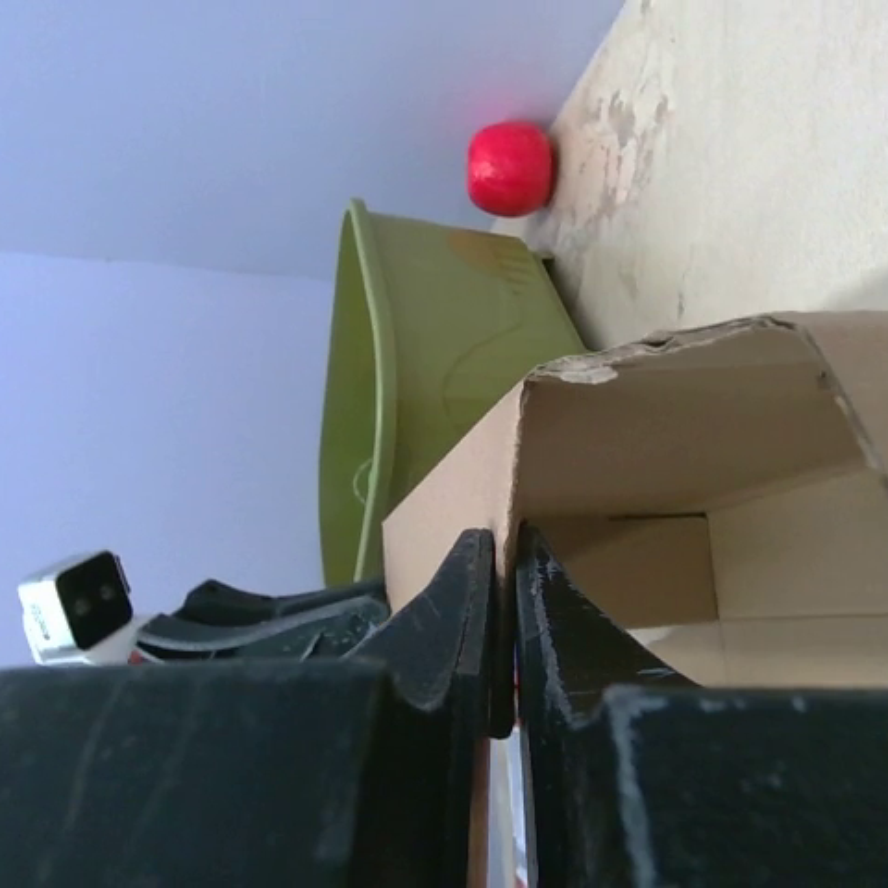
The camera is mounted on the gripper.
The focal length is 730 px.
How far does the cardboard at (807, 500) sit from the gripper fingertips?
0.207 meters

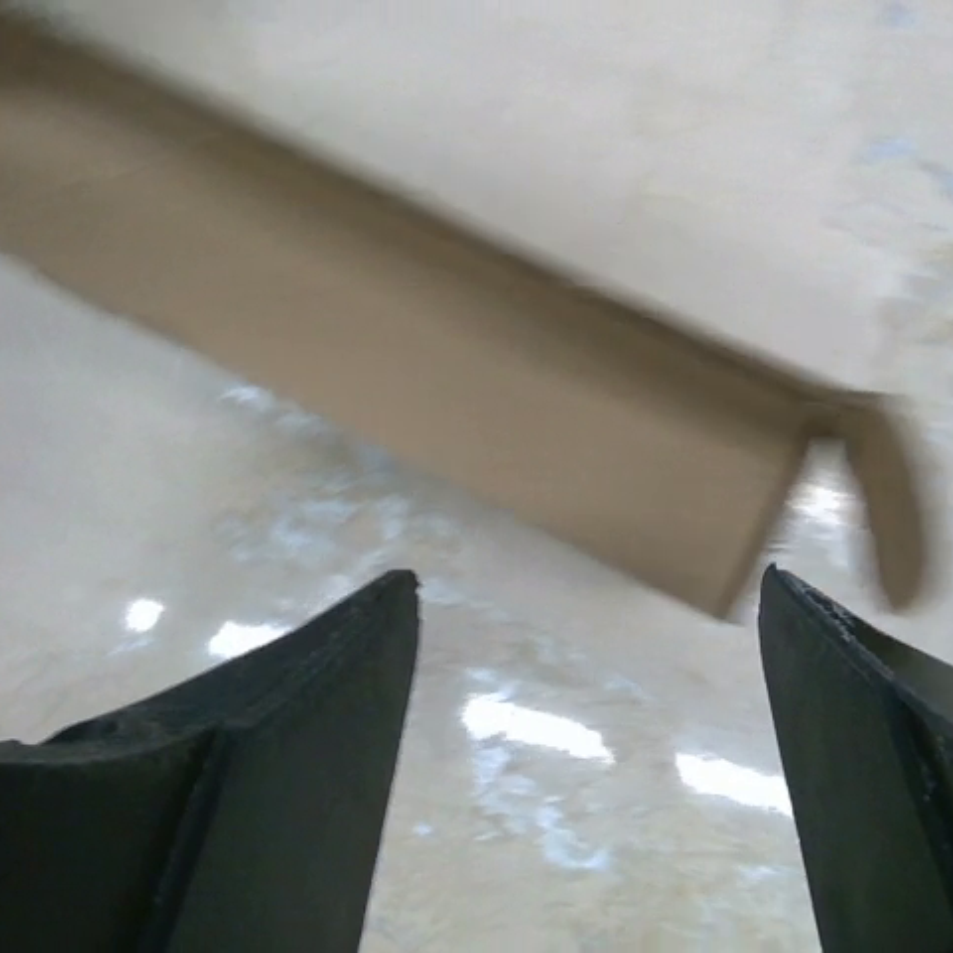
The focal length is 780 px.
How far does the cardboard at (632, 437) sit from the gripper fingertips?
0.061 meters

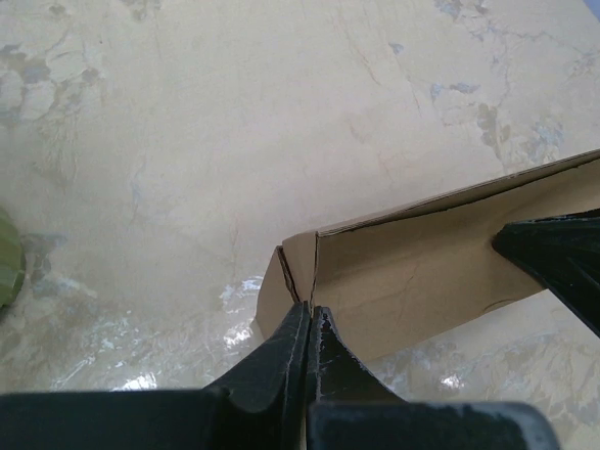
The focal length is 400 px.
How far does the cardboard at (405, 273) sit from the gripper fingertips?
0.061 meters

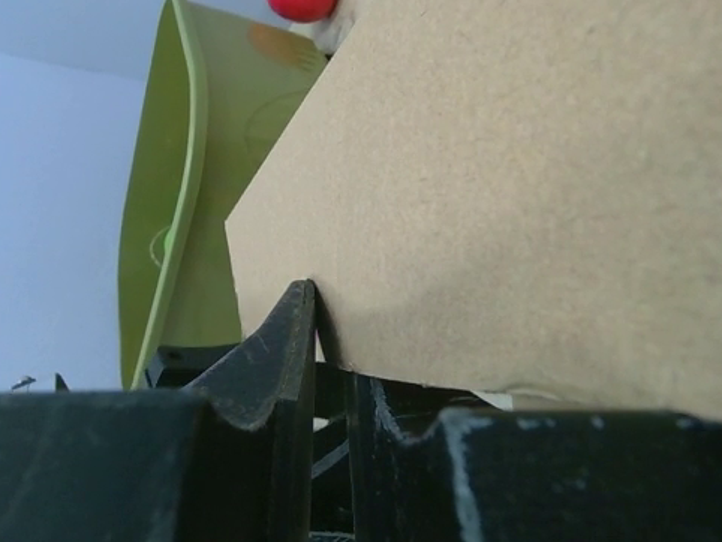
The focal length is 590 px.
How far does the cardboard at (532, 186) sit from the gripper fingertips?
0.079 meters

